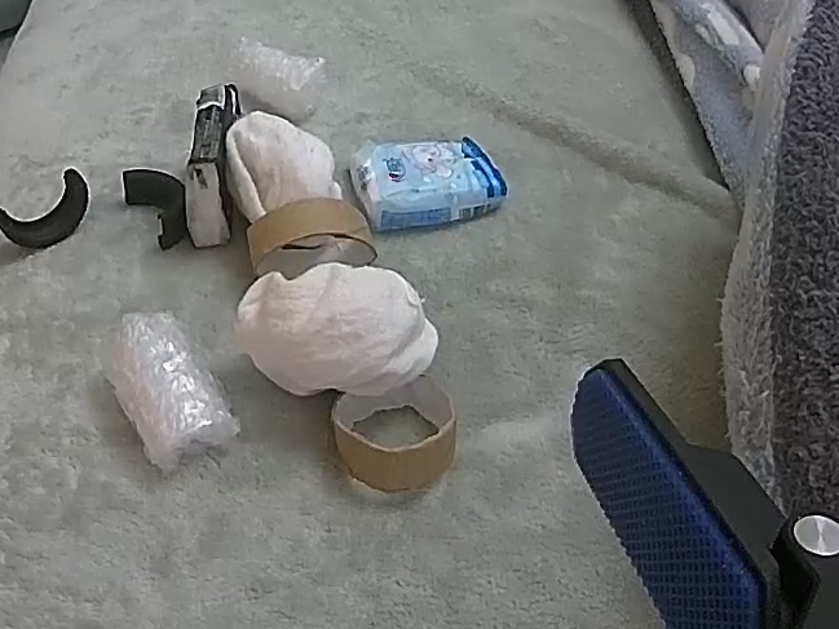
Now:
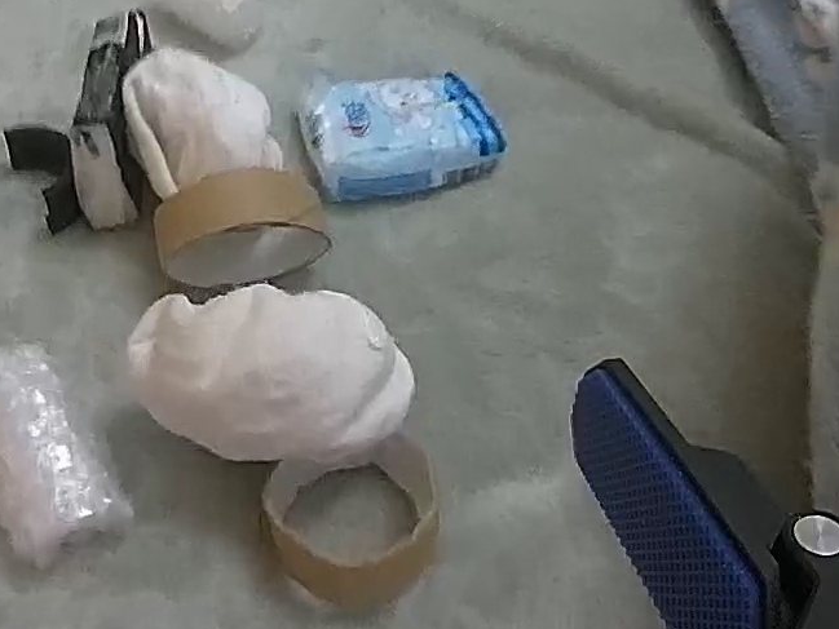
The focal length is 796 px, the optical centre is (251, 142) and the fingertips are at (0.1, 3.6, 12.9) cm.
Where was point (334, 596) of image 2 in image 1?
[383, 484]
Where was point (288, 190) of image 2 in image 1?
[348, 214]
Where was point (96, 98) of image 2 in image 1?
[206, 144]
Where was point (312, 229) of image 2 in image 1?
[364, 242]
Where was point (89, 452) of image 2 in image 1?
[208, 384]
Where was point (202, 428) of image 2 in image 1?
[292, 362]
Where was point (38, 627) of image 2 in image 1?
[162, 517]
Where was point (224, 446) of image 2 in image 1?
[306, 379]
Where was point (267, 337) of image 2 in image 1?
[341, 294]
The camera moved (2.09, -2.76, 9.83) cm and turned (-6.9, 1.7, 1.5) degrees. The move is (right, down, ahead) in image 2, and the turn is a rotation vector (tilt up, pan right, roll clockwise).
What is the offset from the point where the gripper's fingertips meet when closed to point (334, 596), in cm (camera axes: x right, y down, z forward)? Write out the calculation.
In image 1: (383, 484)
Lens distortion: too large to triangulate
Estimated depth ≈ 18.0 cm
Right of the camera ≈ 2.1 cm
Down from the camera ≈ 11.7 cm
Offset = (right, down, depth) - fingertips = (2.1, 11.7, 18.0) - (0.1, 3.6, 12.9) = (2.0, 8.1, 5.1) cm
Between the fingers? no
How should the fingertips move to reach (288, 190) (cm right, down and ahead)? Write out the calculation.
In image 1: (348, 214)
Lens distortion: small
With the camera's turn undone = (348, 214) rotated by (6.9, -1.7, -1.5) degrees = (324, 116)
Shift in y = 116 - 190 = -74 px
Pixels from centre = 116 - 142 = -26 px
Depth = (focal length × move down - pixels from centre × move ahead) / shift = (796 × (-2.76) - (-26) × 9.83) / (-74) = (-2196.96 - (-255.58)) / (-74) = -1941.38 / (-74) = 26.2 cm
Right of the camera = (x - centre x) × depth / focal length = (288 - 251) × 26.2 / 796 = 1.2 cm
Down from the camera = (y - centre y) × depth / focal length = (190 - 142) × 26.2 / 796 = 1.6 cm
Offset = (right, down, depth) - fingertips = (1.2, 1.6, 26.2) - (0.1, 3.6, 12.9) = (1.1, -2.0, 13.3) cm
Between the fingers? no
